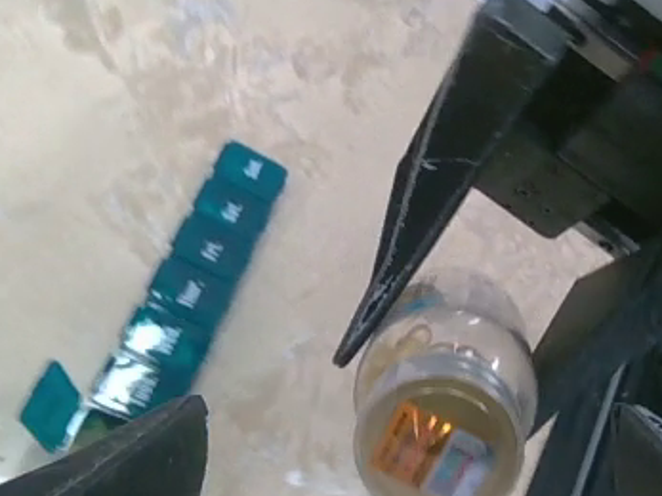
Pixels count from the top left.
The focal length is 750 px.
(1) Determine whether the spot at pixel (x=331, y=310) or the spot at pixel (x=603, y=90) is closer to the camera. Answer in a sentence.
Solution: Of the two, the spot at pixel (x=331, y=310) and the spot at pixel (x=603, y=90), the one nearest the camera is the spot at pixel (x=603, y=90).
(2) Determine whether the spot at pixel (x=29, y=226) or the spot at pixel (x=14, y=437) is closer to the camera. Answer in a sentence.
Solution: Of the two, the spot at pixel (x=29, y=226) and the spot at pixel (x=14, y=437), the one nearest the camera is the spot at pixel (x=14, y=437).
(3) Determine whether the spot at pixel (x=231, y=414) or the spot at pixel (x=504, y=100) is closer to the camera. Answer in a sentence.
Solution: Of the two, the spot at pixel (x=231, y=414) and the spot at pixel (x=504, y=100), the one nearest the camera is the spot at pixel (x=504, y=100).
